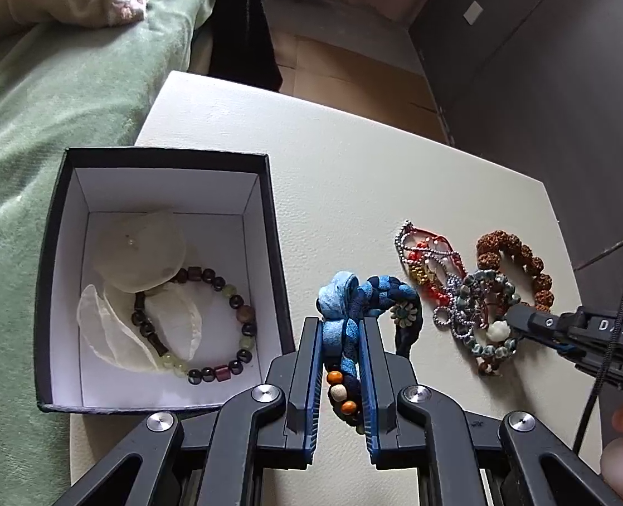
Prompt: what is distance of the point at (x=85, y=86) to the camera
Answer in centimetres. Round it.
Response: 21 cm

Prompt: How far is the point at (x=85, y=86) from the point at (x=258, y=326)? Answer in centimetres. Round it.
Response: 24 cm

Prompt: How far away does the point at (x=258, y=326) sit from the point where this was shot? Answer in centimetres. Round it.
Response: 17 cm

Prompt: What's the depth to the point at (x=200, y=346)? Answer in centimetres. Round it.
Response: 17 cm

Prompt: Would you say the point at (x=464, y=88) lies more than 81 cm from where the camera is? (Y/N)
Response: Y

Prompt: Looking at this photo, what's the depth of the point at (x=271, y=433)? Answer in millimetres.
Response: 69 mm

